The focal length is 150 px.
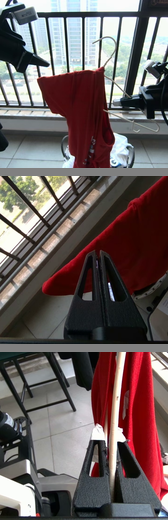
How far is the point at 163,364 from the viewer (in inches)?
38.77

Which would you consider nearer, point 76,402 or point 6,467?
point 6,467

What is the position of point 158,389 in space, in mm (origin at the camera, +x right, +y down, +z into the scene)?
(516, -322, 1016)

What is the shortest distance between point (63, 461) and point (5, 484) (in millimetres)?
707

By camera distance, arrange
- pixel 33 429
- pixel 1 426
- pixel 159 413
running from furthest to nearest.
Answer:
pixel 33 429 → pixel 159 413 → pixel 1 426

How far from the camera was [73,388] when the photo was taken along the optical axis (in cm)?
154.8

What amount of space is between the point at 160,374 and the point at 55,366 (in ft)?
2.287

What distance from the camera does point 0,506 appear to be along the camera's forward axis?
1.441ft

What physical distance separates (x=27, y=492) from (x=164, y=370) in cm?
105.2

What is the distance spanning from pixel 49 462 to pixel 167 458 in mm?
769

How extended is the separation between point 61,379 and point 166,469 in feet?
3.018

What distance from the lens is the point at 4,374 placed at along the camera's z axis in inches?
41.14

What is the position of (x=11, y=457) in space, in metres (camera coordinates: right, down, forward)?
(-0.273, 0.080, 0.594)

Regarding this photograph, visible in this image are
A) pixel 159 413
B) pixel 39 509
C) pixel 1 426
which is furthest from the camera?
pixel 159 413

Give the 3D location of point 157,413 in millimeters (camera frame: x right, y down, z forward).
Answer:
(572, -174, 1132)

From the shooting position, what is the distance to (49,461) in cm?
109.4

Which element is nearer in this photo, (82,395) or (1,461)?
(1,461)

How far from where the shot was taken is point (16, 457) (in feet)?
1.948

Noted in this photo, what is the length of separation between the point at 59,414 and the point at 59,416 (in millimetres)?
21

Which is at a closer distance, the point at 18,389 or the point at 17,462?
the point at 17,462

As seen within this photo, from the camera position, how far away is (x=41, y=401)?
1.514 m

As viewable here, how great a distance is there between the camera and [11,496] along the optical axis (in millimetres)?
370

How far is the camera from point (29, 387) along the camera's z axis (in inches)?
58.56
